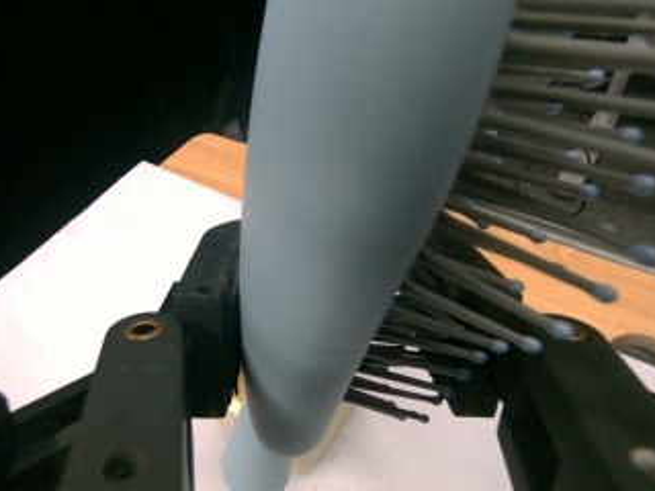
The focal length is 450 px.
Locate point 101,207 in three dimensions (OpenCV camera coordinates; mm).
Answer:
(-267, -45, 504)

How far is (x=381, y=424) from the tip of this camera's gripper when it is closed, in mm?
232

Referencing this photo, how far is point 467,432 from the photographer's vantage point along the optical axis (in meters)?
0.300

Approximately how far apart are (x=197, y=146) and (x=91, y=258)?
21.7cm

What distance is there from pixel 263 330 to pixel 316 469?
0.854ft

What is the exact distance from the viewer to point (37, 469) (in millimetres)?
58

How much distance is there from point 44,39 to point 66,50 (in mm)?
54

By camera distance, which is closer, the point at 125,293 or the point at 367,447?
the point at 367,447

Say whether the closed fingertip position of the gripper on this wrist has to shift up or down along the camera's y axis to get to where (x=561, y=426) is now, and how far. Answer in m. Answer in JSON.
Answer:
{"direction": "down", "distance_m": 0.017}

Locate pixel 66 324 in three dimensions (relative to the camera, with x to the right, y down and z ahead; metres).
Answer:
(-0.245, 0.074, 0.398)

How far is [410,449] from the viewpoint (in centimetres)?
29.8

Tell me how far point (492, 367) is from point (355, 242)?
0.135 ft

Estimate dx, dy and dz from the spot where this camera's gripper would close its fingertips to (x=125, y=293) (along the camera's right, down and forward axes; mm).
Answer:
(-194, 40, 301)

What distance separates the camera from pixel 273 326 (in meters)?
0.071

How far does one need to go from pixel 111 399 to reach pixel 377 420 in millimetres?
283

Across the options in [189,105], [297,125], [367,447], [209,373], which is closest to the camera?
[297,125]

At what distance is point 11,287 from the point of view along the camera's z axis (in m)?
0.438

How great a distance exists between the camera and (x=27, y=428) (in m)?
0.060

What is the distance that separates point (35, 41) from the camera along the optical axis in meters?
0.871

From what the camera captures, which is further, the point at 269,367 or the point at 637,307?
the point at 637,307

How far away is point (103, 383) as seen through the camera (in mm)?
58

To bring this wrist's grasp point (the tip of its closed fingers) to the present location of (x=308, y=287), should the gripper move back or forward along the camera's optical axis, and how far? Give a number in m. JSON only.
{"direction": "back", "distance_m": 0.049}

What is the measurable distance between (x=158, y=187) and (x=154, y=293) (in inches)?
6.33

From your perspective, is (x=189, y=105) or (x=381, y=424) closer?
(x=381, y=424)

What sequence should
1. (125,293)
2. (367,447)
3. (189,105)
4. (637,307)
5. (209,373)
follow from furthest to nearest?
1. (189,105)
2. (125,293)
3. (637,307)
4. (367,447)
5. (209,373)

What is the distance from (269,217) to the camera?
61mm

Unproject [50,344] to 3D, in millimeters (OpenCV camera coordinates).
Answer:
(-253, 91, 386)
